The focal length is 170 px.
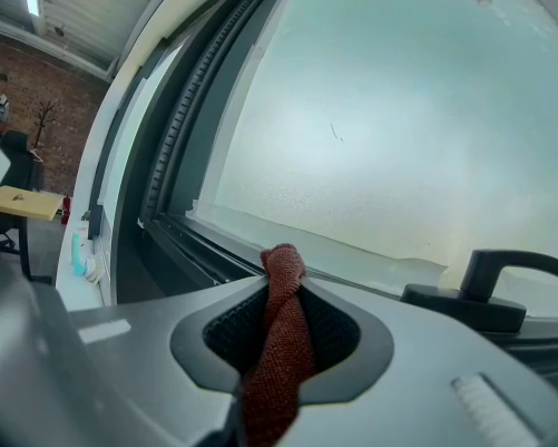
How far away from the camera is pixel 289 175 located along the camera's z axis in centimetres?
20.2

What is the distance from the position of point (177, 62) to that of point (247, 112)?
176 mm

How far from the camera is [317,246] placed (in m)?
0.179

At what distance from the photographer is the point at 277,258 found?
10.7cm

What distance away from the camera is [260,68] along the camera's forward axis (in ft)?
0.801

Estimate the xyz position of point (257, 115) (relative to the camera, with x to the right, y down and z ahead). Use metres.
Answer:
(-0.036, -0.172, 0.236)

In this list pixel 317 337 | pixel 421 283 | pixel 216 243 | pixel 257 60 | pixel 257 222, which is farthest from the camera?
pixel 257 60

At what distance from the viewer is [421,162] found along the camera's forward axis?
0.126 metres

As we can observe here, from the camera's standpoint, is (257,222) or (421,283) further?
(257,222)

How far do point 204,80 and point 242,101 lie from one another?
82mm

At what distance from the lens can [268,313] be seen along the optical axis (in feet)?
0.316

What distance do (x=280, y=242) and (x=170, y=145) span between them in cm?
23.3

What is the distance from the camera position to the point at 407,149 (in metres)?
0.133

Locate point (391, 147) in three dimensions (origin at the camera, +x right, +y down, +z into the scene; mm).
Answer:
(116, -75, 141)

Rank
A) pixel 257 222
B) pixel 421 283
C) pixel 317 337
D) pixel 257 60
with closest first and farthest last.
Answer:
pixel 317 337, pixel 421 283, pixel 257 222, pixel 257 60

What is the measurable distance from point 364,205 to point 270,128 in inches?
6.70

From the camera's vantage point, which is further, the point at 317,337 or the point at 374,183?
the point at 374,183

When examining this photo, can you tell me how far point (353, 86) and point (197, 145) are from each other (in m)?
0.262

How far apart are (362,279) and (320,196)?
9.6 cm

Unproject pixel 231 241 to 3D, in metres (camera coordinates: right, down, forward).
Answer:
(-0.063, 0.024, 0.222)

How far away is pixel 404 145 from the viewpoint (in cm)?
13.3

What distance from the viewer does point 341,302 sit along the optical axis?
0.252ft
